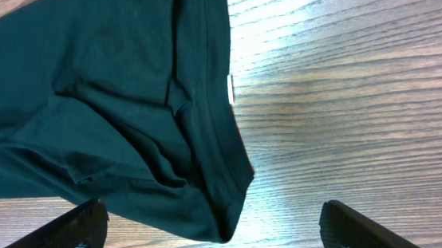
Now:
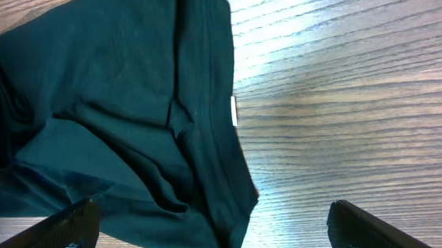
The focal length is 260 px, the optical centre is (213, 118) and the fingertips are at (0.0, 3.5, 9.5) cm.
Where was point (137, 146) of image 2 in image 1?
[137, 124]
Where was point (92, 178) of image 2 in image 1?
[93, 157]
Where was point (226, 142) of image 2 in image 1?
[222, 120]
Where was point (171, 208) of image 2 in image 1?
[170, 184]
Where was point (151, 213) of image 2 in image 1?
[151, 190]
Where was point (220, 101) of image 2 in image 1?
[217, 80]
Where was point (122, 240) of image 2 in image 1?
[122, 216]
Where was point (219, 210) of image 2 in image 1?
[216, 187]
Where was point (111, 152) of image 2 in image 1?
[112, 130]
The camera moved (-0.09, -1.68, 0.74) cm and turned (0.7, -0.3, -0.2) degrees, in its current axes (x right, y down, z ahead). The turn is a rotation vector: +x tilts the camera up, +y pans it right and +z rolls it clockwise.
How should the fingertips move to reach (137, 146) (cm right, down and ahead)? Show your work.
In image 1: (137, 124)
Lens distortion: small
With the camera's turn undone = (137, 124) rotated by (-0.7, 0.3, 0.2) degrees = (138, 127)
Disparity in y = 127 − 146 = -19 px
Pixels from centre = 127 − 118 = 9 px
Depth = (focal length × move down − pixels from centre × move ahead) ÷ disparity = (260 × (-1.68) − 9 × 0.74) ÷ (-19) = (-436.8 − 6.66) ÷ (-19) = -443.46 ÷ (-19) = 23.3 cm
Right of the camera = (x − centre x) × depth ÷ focal length = (137 − 213) × 23.3 ÷ 260 = -6.8 cm
Down from the camera = (y − centre y) × depth ÷ focal length = (146 − 118) × 23.3 ÷ 260 = 2.5 cm
Offset = (right, down, depth) − fingertips = (-6.8, 2.5, 23.3) − (0.0, 3.5, 9.5) = (-6.8, -1.0, 13.8) cm
Is that point where the fingertips would close? no
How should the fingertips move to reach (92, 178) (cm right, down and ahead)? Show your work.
In image 1: (93, 157)
Lens distortion: small
With the camera's turn undone = (93, 157) rotated by (-0.7, 0.3, 0.2) degrees = (94, 160)
Disparity in y = 160 − 178 = -18 px
Pixels from centre = 160 − 118 = 42 px
Depth = (focal length × move down − pixels from centre × move ahead) ÷ disparity = (260 × (-1.68) − 42 × 0.74) ÷ (-18) = (-436.8 − 31.08) ÷ (-18) = -467.88 ÷ (-18) = 26.0 cm
Right of the camera = (x − centre x) × depth ÷ focal length = (92 − 213) × 26.0 ÷ 260 = -12.1 cm
Down from the camera = (y − centre y) × depth ÷ focal length = (178 − 118) × 26.0 ÷ 260 = 6.0 cm
Offset = (right, down, depth) − fingertips = (-12.1, 6.0, 26.0) − (0.0, 3.5, 9.5) = (-12.1, 2.5, 16.5) cm
Is that point where the fingertips would close? no
